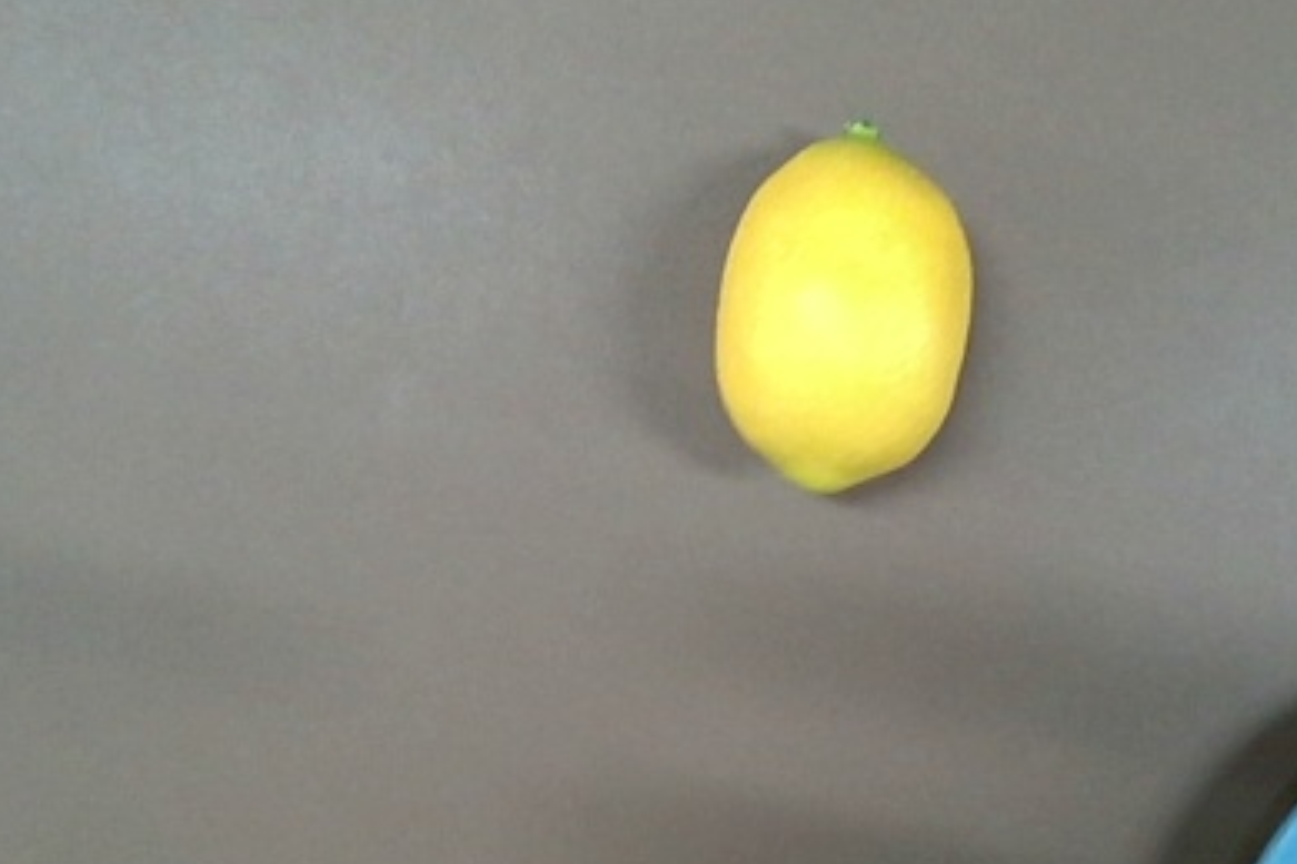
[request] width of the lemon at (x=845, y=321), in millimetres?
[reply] 60
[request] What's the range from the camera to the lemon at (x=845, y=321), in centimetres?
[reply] 29.7
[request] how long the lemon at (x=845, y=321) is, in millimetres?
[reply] 92
